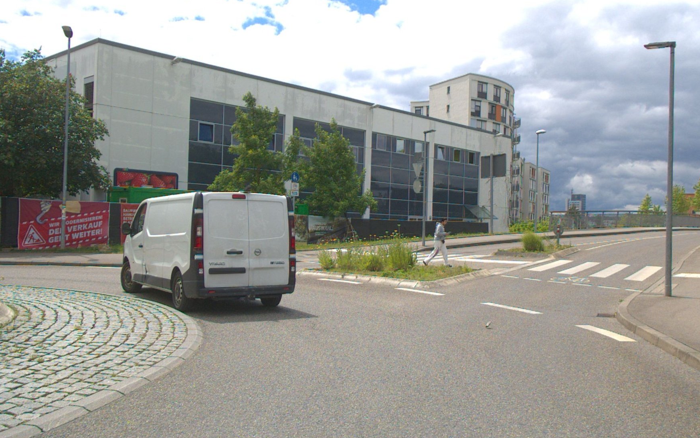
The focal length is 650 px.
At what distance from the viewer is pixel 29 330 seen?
811 cm

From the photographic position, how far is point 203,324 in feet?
31.3

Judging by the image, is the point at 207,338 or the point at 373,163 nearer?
the point at 207,338

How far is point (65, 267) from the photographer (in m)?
20.5

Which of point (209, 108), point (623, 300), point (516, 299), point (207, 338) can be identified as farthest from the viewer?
point (209, 108)

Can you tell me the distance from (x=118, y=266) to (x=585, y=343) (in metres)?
16.4

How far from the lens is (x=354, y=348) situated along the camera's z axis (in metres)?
7.79

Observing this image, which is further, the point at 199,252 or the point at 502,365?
the point at 199,252

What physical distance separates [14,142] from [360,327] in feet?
64.1

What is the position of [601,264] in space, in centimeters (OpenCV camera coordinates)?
(825, 141, 2127)

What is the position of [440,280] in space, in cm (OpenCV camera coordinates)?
(217, 140, 1562)

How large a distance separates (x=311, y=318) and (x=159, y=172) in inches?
1111

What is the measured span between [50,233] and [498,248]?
18.9 m

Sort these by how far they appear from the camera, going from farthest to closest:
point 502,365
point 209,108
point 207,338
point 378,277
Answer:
point 209,108, point 378,277, point 207,338, point 502,365

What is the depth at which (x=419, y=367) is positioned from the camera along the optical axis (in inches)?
273

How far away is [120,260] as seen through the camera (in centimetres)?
2228

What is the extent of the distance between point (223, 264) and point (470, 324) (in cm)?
393

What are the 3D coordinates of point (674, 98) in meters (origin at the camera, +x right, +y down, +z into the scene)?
(6.74, -2.39, 13.44)

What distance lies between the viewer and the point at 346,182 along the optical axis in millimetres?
37948

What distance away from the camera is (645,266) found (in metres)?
20.2

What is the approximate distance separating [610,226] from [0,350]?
46590 mm

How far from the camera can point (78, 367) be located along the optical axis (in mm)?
6303

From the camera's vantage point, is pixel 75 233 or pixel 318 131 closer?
pixel 75 233
